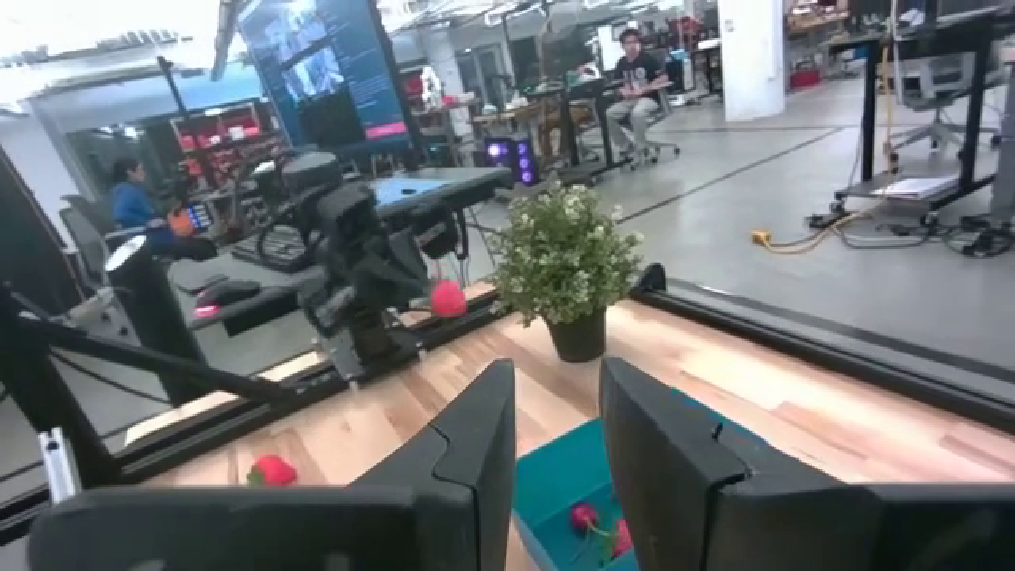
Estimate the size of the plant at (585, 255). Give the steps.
Real size ≈ 15.9 cm
Endpoints: (498, 255), (635, 255)
Size in pixels = 635 - 498 = 137 px
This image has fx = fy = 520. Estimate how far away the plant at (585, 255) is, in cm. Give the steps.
Depth = focal length * real size / size in pixels = 520 * 15.9 / 137 = 60.4 cm
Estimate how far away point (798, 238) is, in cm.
309.1
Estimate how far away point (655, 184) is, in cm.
479.0
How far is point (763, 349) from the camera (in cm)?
60.6
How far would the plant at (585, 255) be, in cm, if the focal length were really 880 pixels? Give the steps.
Depth = focal length * real size / size in pixels = 880 * 15.9 / 137 = 102.1 cm
